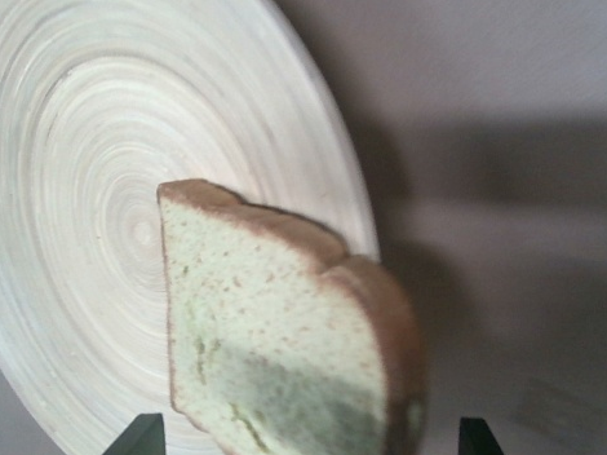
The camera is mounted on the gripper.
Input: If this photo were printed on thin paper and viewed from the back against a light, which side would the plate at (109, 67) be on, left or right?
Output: right
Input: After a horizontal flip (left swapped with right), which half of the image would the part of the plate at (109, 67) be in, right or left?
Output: right
